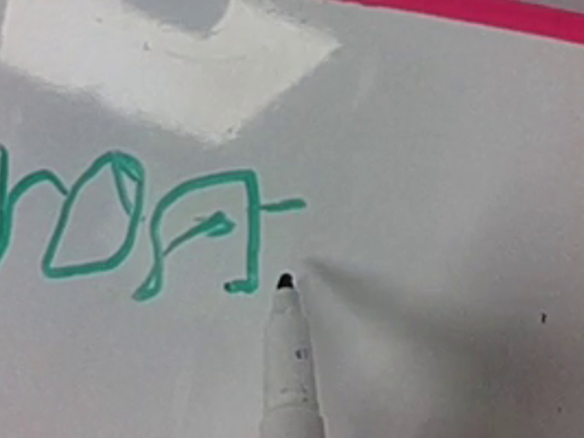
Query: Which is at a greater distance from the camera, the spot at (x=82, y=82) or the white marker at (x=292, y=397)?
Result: The spot at (x=82, y=82).
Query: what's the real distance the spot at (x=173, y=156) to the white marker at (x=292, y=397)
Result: 56 millimeters.
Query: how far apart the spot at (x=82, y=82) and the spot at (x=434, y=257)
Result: 77 millimeters.
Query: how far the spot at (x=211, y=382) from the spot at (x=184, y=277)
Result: 24 millimeters.
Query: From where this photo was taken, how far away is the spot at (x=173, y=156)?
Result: 145 millimeters.
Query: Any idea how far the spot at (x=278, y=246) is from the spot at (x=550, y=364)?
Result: 59 millimeters.
